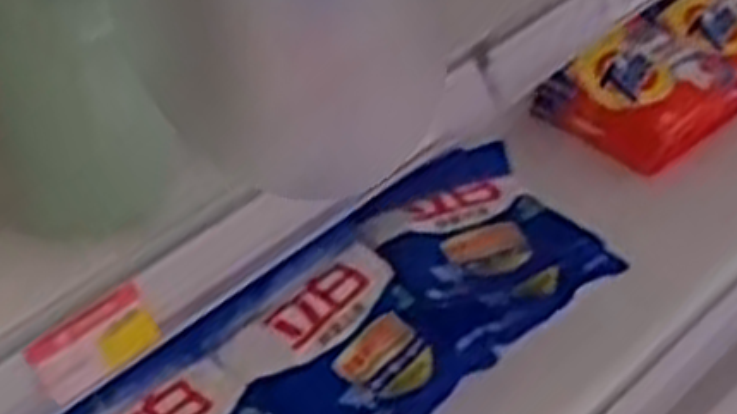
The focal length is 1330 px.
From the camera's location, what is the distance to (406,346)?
1.297m

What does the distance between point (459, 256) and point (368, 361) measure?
155 mm

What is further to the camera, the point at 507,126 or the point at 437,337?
the point at 507,126

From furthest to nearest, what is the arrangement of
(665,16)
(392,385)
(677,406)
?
1. (665,16)
2. (677,406)
3. (392,385)

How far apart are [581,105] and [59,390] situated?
3.236 feet

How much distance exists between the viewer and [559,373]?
136.2cm

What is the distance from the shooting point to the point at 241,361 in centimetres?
128.6

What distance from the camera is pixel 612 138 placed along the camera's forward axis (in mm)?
1559

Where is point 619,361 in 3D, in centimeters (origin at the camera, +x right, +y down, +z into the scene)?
(27.1, 16.7, 142.6)

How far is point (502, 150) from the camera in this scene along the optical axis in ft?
4.937

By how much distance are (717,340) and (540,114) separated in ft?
1.099

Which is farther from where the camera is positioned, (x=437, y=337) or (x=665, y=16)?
(x=665, y=16)

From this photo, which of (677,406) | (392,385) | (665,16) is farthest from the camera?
(665,16)

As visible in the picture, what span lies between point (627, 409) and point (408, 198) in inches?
13.16

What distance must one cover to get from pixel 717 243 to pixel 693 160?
0.122 meters

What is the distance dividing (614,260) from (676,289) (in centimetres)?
15.5

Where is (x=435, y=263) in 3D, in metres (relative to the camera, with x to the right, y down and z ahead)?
(0.068, 0.057, 1.351)

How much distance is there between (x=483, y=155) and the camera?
4.868 feet

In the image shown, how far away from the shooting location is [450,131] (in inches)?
62.55

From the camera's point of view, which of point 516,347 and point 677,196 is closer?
point 516,347

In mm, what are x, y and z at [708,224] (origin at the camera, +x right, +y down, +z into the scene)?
(389, 19, 1511)

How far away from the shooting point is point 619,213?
151.1 cm

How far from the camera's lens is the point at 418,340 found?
130.3 cm
